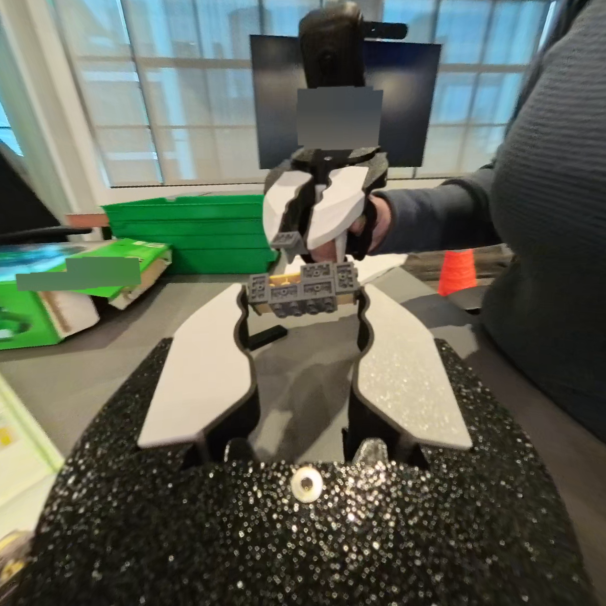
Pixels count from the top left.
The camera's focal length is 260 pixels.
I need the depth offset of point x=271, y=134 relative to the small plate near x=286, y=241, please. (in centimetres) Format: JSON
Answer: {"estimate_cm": 224.9}
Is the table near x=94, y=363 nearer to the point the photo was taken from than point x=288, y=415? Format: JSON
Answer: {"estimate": false}
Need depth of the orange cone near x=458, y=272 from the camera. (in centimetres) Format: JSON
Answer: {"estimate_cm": 159.9}
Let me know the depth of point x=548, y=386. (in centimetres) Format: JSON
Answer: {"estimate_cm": 21.3}
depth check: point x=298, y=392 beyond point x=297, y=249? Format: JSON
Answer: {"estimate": true}
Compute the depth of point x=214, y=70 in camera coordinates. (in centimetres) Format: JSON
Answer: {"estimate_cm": 320.6}
